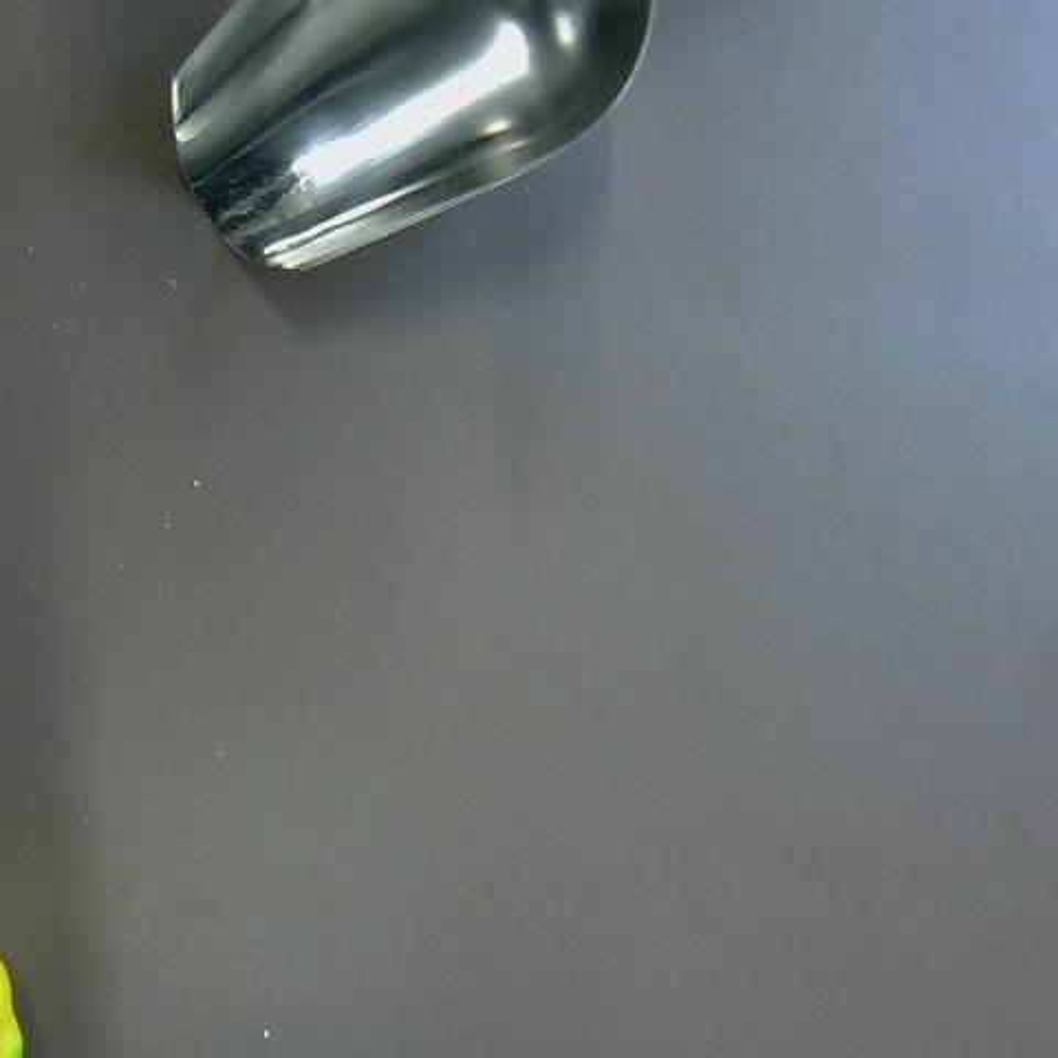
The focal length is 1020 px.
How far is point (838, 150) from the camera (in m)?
0.342
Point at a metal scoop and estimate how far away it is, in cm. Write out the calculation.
Location: (389, 122)
Endpoints: (173, 135), (578, 135)
Span in pixels = 578 - 173 = 405 px
Real span ≈ 12.0 cm
Distance = focal length · real span / span in pixels = 1020 · 12.0 / 405 = 30.2 cm
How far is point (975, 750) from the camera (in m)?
0.355
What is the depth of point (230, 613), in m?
0.324
